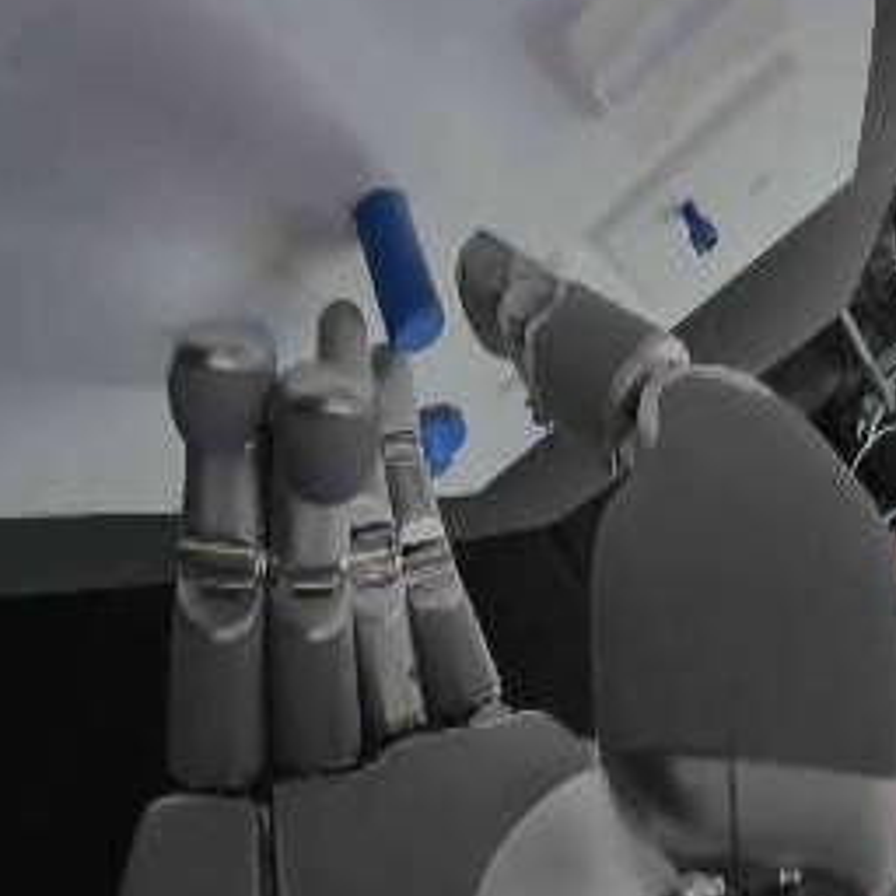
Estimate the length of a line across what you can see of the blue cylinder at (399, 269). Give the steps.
Physical size ≈ 4.1 cm
Edge pixels: (376, 190), (422, 348)
Size in pixels = √((422 − 376)² + (348 − 190)²) = 165 px
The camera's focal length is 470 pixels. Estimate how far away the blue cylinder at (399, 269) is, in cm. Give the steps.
Distance from the camera = focal length × physical size / size in pixels = 470 × 4.1 / 165 = 11.7 cm
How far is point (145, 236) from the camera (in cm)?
10.0
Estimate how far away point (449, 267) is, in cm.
17.9
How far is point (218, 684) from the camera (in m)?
0.071
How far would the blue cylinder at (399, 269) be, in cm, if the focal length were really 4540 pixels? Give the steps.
Distance from the camera = focal length × physical size / size in pixels = 4540 × 4.1 / 165 = 112.8 cm
